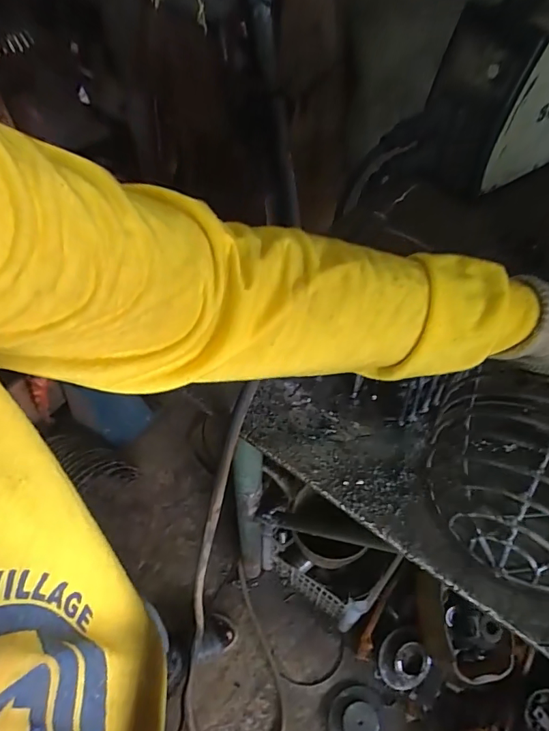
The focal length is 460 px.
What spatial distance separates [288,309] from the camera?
28.9cm

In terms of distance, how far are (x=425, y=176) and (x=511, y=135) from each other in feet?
0.450

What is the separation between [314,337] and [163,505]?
1201 mm

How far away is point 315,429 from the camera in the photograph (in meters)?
0.490

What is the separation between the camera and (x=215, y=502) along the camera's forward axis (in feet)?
1.732

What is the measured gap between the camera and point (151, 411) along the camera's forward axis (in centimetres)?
157.1

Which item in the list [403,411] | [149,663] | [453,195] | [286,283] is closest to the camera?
[286,283]

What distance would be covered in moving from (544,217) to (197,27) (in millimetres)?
753

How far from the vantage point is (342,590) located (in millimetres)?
1072

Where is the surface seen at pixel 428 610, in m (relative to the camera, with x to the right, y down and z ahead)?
(0.358, 0.568, 0.971)

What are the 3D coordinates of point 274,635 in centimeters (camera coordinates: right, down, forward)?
(0.4, 70.8, 112.4)

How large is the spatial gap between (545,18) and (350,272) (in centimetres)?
61.9

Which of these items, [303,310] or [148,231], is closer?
[148,231]

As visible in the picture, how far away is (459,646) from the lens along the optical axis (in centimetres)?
93.5

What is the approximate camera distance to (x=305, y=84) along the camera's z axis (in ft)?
3.860

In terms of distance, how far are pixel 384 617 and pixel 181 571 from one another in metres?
0.568

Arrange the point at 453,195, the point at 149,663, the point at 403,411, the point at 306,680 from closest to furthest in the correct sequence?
the point at 149,663 < the point at 403,411 < the point at 453,195 < the point at 306,680

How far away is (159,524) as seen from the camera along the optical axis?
1333mm

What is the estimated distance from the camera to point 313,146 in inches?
42.20

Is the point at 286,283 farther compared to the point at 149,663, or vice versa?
the point at 149,663

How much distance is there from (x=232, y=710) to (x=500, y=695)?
0.625m

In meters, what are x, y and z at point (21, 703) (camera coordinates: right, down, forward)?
(-0.120, 0.164, 0.216)
